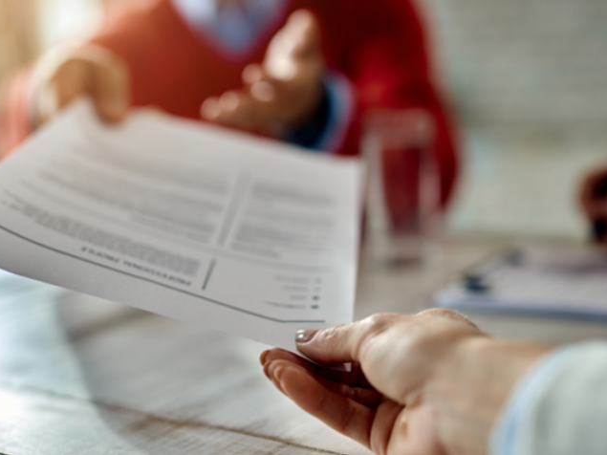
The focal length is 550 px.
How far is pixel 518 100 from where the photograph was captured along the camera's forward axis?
2971 mm

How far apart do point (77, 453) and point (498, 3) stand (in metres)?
3.15

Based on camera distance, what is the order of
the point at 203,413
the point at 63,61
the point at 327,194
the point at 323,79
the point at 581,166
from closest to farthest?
the point at 203,413 < the point at 327,194 < the point at 63,61 < the point at 323,79 < the point at 581,166

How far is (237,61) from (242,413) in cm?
102

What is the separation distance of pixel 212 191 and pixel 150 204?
0.07 m

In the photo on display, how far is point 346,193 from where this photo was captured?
1.66ft

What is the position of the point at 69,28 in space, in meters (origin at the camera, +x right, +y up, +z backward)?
(-1.23, 1.05, -2.92)

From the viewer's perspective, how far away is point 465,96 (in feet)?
10.1

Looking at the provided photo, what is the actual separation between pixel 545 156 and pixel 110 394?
3.03 meters

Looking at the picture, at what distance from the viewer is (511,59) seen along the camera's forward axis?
2931 millimetres

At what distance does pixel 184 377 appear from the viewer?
1.11ft

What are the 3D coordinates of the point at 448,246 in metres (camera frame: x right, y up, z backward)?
(0.21, -0.03, -0.77)

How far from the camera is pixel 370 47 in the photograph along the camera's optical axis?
3.88 ft

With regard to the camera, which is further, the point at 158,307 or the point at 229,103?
the point at 229,103

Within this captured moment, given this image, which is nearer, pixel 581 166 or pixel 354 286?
pixel 354 286

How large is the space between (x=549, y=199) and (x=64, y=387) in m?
2.59

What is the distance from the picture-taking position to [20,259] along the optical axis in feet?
0.86

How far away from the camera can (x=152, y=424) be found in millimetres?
271

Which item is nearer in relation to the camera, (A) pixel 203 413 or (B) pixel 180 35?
(A) pixel 203 413

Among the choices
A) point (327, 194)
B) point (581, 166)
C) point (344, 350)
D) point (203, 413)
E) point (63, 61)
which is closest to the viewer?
point (344, 350)

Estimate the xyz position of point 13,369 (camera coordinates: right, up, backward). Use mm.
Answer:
(-186, -91, -356)

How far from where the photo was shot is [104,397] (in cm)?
31

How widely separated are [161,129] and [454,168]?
640 mm
